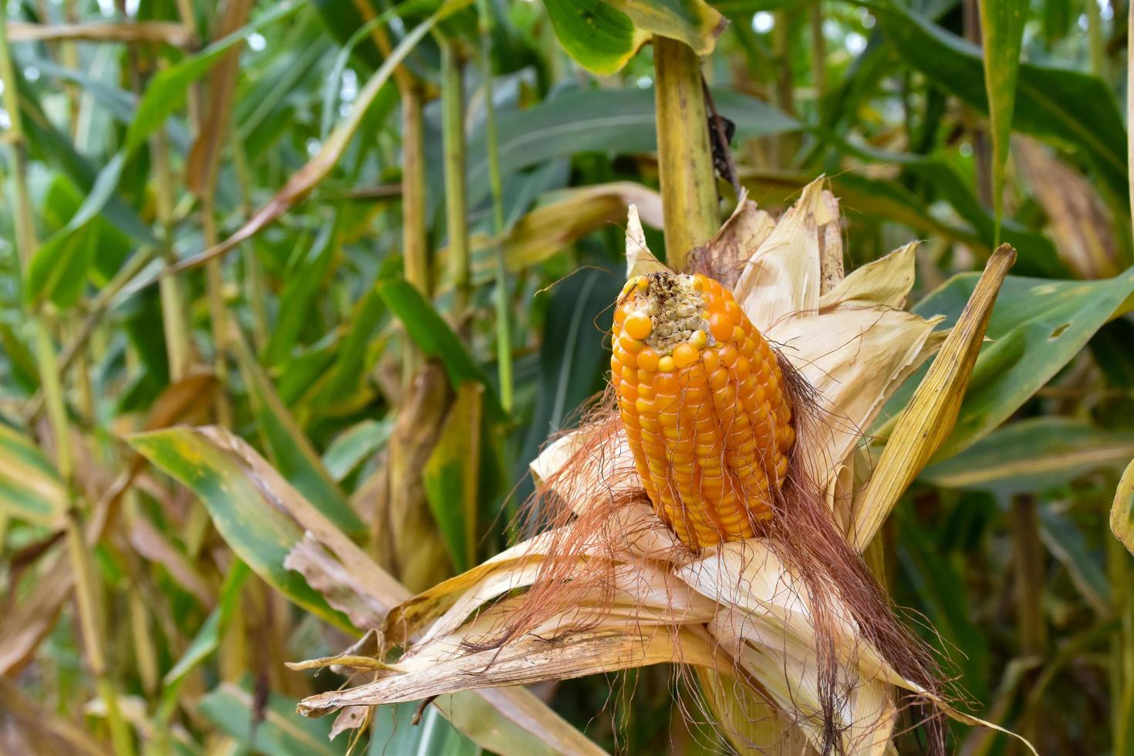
Estimate the true distance between the green corn leaf at (238, 511) and the corn cob at (699, 406). [metres] 0.240
hey which is further back, the green corn leaf at (238, 511) or the corn cob green corn leaf
Based on this photo, what's the distance between the spot at (239, 524) and the spot at (514, 588) (metres)? 0.157
Which sits in front relative to the camera, the spot at (239, 524) or the spot at (514, 588)? spot at (514, 588)
how far away is the spot at (544, 649) from the camera in this shot
[metres] 0.340
I need to know if the spot at (723, 401) is closer than 0.2 m to the camera. (yes/no) no
